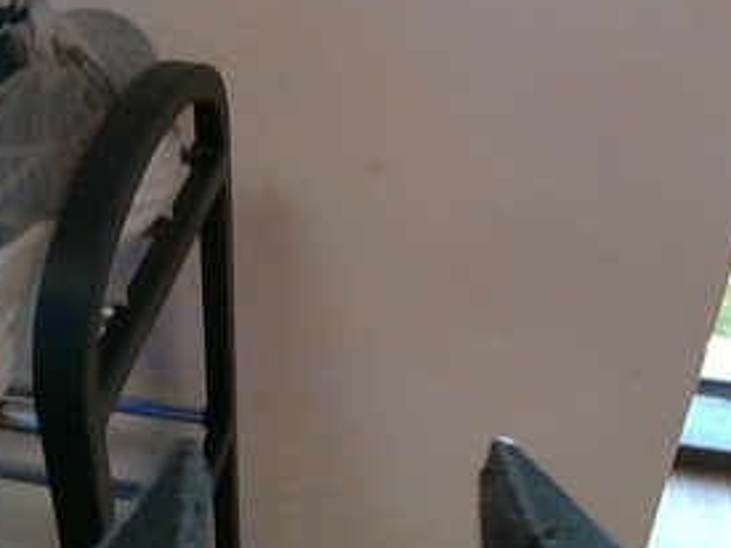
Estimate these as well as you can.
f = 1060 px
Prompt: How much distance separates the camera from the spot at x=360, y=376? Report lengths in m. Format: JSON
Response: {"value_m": 0.596}

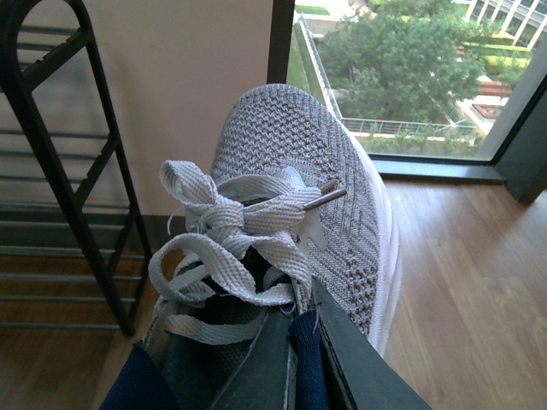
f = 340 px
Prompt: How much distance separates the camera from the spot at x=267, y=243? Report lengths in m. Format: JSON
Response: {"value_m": 0.087}

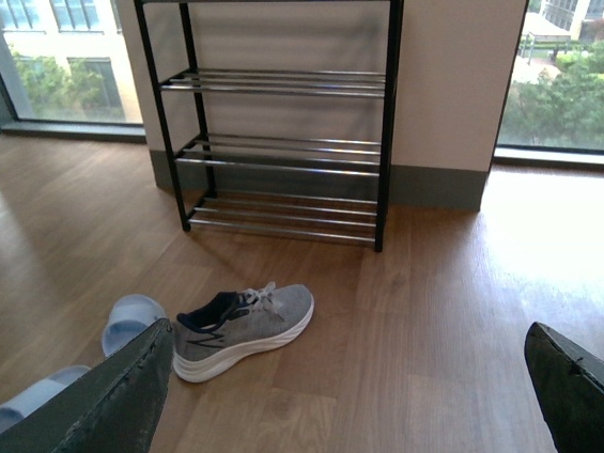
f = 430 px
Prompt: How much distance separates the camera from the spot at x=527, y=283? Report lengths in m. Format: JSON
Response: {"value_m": 0.857}

